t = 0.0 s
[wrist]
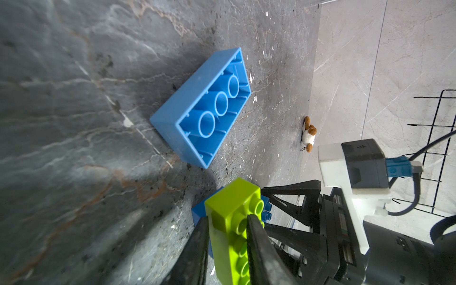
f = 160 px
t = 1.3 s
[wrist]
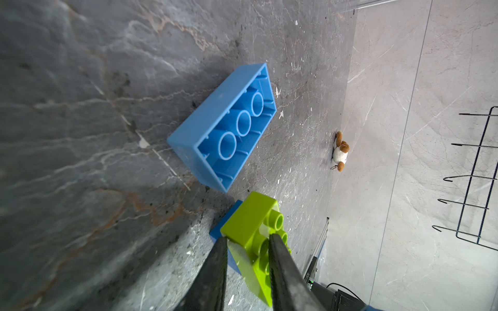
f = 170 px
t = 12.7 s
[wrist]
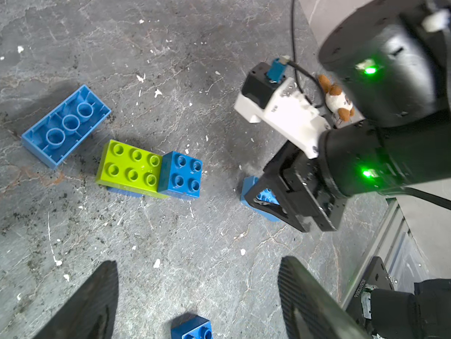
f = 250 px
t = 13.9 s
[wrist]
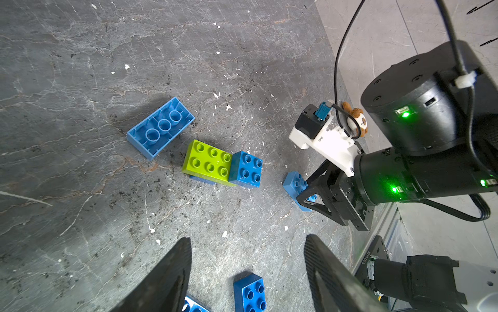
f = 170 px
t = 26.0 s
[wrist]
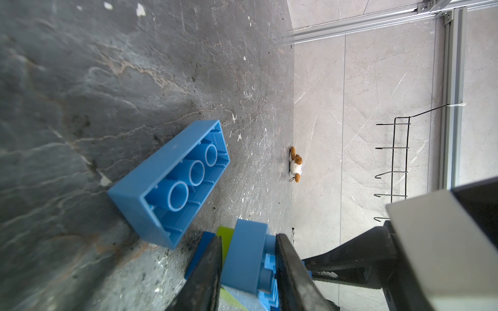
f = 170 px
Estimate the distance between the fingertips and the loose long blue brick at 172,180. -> 5.2 centimetres
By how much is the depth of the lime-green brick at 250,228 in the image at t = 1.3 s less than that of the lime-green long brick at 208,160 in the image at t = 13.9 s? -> 9.2 centimetres
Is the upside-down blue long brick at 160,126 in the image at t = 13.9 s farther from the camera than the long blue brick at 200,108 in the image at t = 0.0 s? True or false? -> true
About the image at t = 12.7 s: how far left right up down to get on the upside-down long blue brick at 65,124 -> 10.9 centimetres to the left, 0.4 centimetres up
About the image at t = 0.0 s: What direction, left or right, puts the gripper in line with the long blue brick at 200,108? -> left
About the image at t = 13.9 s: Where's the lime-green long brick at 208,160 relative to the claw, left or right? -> left
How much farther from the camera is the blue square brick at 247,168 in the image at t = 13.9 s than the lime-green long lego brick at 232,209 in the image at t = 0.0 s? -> 10.5 centimetres
